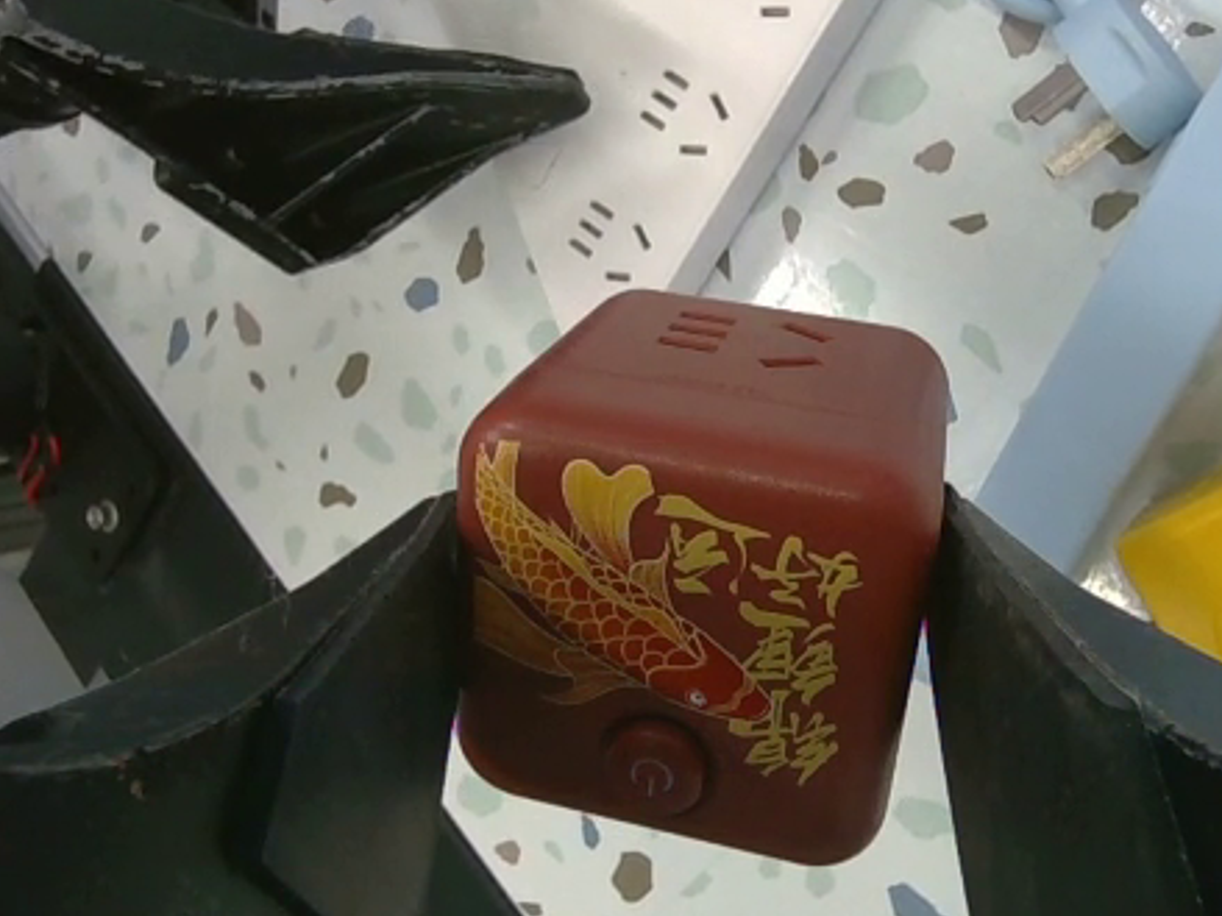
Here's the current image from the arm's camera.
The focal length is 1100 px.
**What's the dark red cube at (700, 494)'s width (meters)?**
About 0.054 m, judging by the image.

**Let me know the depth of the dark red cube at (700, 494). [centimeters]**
Close to 12.0 cm.

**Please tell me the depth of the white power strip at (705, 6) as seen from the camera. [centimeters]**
About 28.9 cm from the camera.

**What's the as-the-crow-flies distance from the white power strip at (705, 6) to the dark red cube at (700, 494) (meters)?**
Around 0.203 m, point to point.

